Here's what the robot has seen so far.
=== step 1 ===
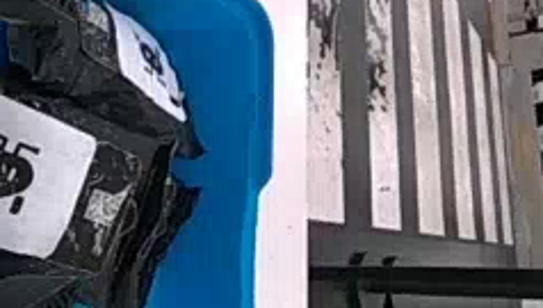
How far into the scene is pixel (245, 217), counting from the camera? Around 11.5 inches
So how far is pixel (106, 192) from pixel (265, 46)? Around 5.8 inches
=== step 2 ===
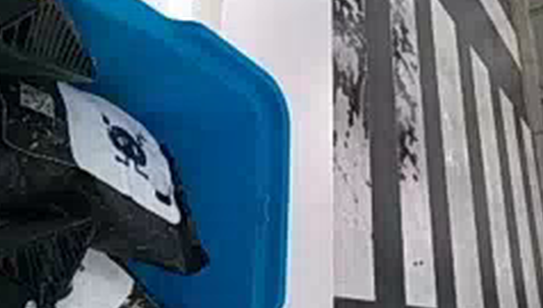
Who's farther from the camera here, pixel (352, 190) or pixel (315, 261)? Pixel (352, 190)
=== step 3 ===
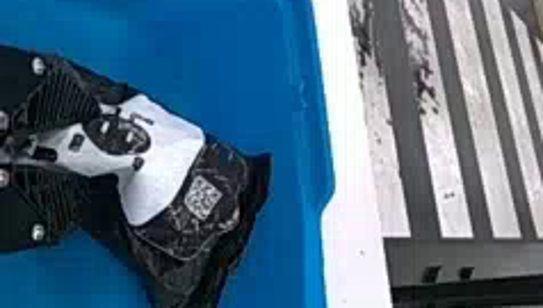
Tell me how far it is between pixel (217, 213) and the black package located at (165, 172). Around 1.1 inches
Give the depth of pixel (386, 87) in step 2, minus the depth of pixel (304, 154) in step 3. 94.0 inches
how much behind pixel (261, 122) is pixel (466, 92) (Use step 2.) Around 143.2 inches
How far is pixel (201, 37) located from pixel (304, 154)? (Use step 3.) Around 3.3 inches
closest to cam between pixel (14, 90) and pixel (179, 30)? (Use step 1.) Pixel (14, 90)
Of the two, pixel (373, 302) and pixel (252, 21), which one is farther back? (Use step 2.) Pixel (373, 302)
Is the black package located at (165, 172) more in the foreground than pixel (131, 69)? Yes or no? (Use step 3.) Yes
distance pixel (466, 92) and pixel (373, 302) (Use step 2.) Around 93.9 inches
